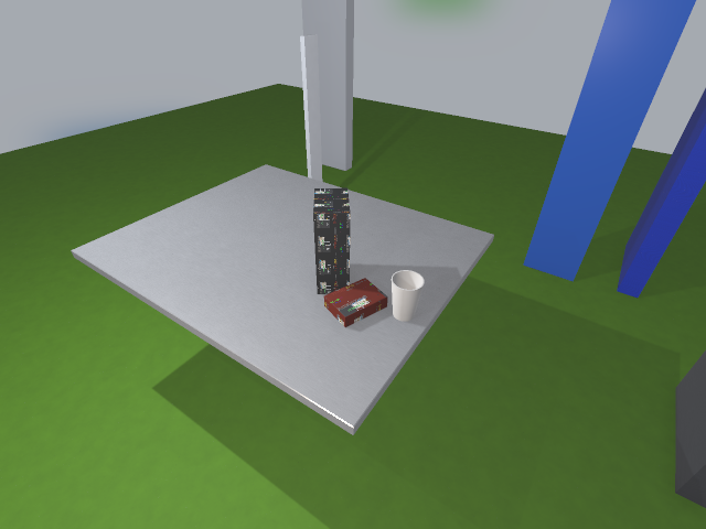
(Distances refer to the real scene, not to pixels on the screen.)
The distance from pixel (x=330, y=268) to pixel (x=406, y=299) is 222 mm.
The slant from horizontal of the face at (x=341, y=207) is 1°.
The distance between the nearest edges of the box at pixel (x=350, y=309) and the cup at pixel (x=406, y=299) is 17 mm.
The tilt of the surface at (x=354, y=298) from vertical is 90°.
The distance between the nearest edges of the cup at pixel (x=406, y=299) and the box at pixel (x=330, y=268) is 124 mm.
